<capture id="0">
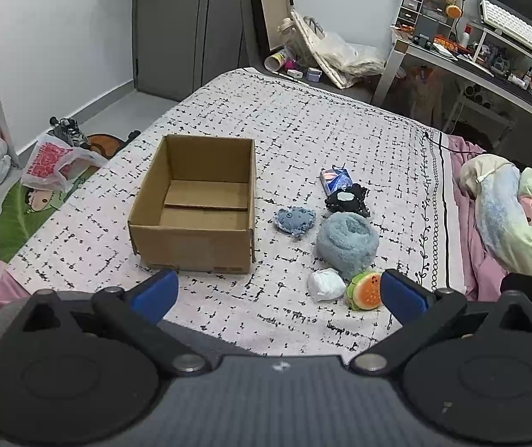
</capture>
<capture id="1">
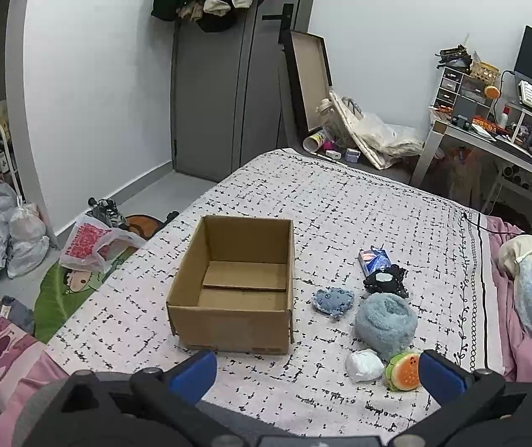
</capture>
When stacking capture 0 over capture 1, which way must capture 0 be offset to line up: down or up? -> Down
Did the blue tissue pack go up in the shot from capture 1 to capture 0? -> Yes
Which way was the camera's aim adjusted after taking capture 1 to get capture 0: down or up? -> Down
